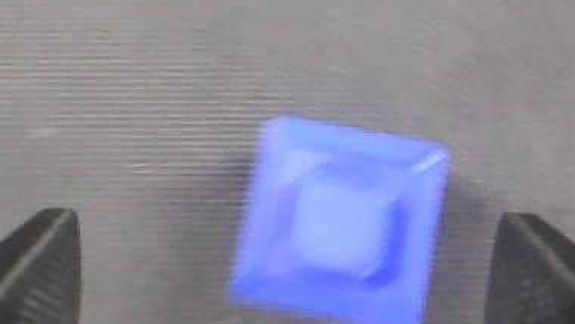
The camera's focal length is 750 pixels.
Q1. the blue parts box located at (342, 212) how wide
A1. about 4.9 cm

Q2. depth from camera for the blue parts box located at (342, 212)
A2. about 17.5 cm

